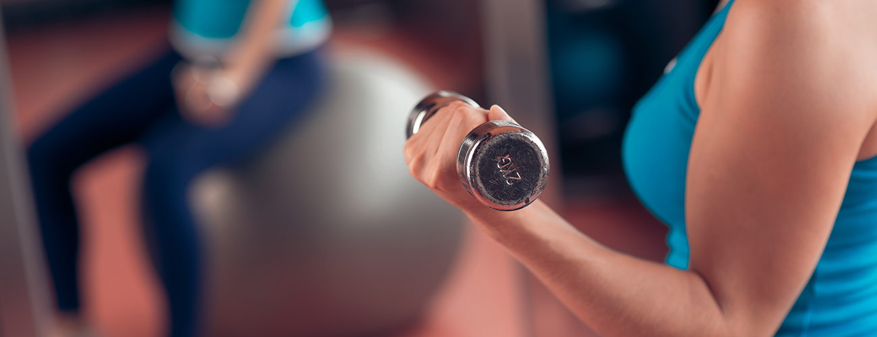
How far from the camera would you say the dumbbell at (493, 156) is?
about 93.4 cm
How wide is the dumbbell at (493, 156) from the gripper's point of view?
about 6.3 cm
